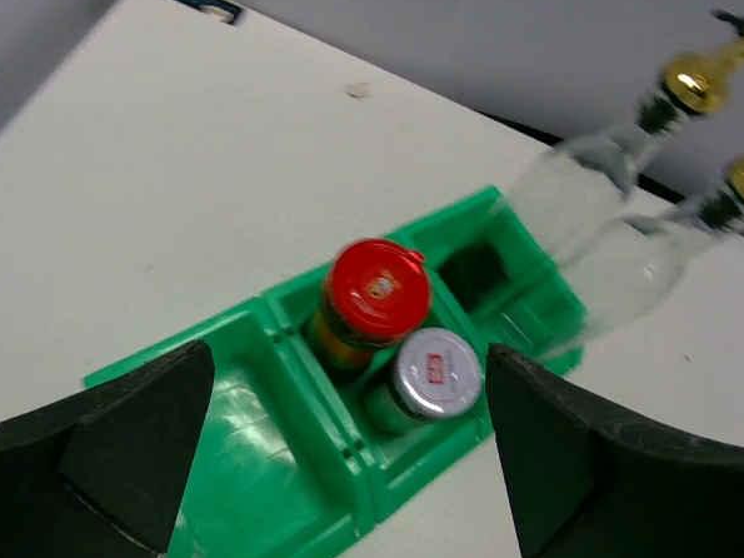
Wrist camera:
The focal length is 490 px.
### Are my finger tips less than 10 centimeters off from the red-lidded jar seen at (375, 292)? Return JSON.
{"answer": false}

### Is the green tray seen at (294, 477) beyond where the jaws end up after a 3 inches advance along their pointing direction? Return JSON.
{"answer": false}

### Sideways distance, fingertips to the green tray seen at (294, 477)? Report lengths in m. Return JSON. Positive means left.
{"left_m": 0.048}

